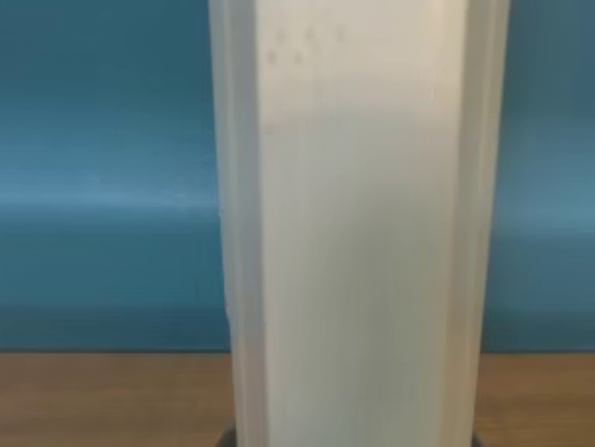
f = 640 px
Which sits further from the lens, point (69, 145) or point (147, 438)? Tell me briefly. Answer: Point (147, 438) is the farther one.
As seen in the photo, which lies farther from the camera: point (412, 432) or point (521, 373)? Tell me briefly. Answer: point (521, 373)
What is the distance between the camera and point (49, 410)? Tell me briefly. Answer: 0.350 metres, roughly.
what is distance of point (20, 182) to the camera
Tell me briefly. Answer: Looks like 0.075 metres.
